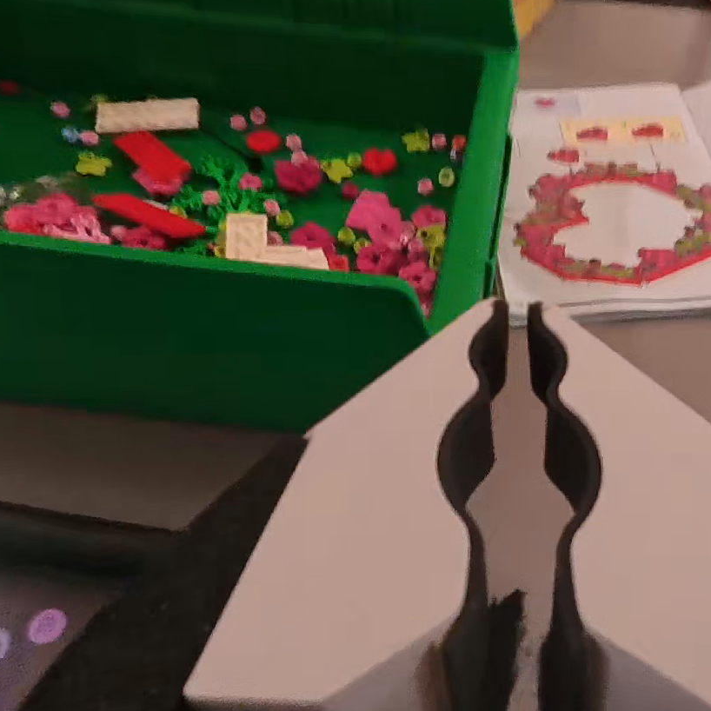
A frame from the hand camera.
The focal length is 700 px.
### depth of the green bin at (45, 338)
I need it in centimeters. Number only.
23.8

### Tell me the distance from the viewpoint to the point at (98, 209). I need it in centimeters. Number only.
35.0

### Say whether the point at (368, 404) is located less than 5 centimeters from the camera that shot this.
No

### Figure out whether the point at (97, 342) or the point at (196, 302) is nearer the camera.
point at (196, 302)

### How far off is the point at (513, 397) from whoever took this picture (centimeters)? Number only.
27.0

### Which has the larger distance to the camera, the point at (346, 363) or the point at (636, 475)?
point at (346, 363)

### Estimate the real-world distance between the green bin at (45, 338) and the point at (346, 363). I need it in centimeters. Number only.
9.2

